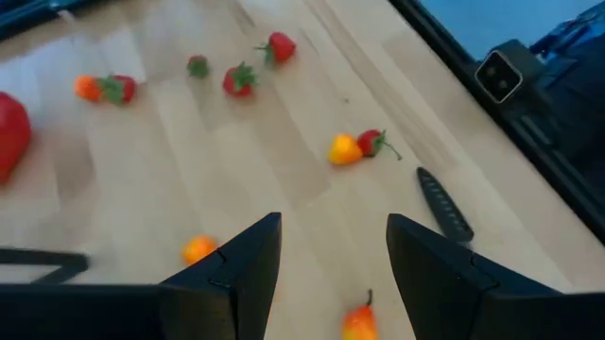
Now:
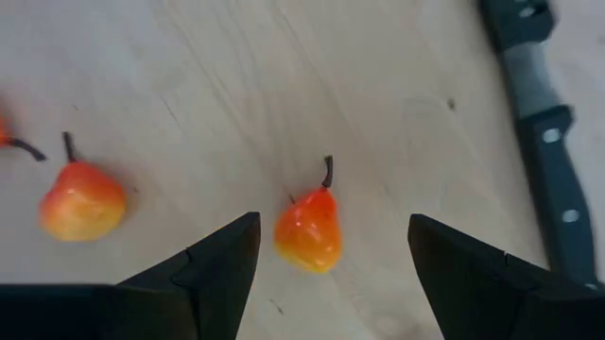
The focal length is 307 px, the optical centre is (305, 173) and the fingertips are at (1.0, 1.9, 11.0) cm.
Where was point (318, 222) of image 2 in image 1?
[365, 319]
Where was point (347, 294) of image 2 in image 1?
out of view
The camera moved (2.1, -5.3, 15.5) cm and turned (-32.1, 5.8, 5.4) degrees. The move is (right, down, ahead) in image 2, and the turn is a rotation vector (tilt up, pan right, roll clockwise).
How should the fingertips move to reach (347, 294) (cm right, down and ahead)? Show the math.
Same point in image 1: out of view, so can't triangulate
Depth by eye ≈ 15.8 cm
Right of the camera = (x - centre x) * depth / focal length = (347 - 305) * 15.8 / 307 = 2.2 cm
Down from the camera = (y - centre y) * depth / focal length = (294 - 173) * 15.8 / 307 = 6.2 cm
Offset = (right, down, depth) - fingertips = (2.2, 6.2, 15.8) - (1.0, 1.9, 11.0) = (1.2, 4.3, 4.8) cm
Is that point where the fingertips would close? no
